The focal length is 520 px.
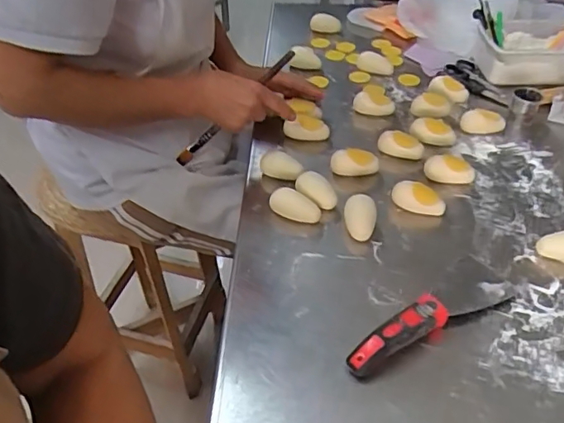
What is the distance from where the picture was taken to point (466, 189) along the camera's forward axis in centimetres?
76.1

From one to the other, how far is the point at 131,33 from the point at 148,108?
10.6cm

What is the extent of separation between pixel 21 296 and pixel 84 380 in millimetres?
88

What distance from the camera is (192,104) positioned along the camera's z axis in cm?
68.5

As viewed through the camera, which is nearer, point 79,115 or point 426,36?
point 79,115

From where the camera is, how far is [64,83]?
623mm

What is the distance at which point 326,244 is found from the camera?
0.676 metres

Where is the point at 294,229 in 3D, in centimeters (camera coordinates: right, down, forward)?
(1.7, 2.4, 70.1)

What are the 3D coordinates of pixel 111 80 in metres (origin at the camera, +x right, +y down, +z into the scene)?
(-0.209, -0.160, 0.637)

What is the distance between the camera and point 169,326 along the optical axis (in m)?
1.188

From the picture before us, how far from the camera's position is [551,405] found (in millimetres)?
516

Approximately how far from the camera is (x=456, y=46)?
1.068 meters

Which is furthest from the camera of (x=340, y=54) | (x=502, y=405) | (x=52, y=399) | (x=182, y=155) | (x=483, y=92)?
(x=340, y=54)

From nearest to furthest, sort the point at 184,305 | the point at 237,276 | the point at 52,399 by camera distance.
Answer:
the point at 52,399
the point at 237,276
the point at 184,305

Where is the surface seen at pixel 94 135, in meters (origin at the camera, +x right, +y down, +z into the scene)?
(-0.271, -0.111, 0.754)

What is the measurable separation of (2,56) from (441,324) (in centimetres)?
58.4

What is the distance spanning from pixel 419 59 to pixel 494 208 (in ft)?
1.594

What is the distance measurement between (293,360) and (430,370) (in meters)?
0.142

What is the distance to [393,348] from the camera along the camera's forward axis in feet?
1.742

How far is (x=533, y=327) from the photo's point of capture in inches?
23.13

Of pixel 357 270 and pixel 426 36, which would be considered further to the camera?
pixel 426 36

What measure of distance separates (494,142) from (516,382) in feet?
1.441

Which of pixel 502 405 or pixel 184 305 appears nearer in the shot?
pixel 502 405
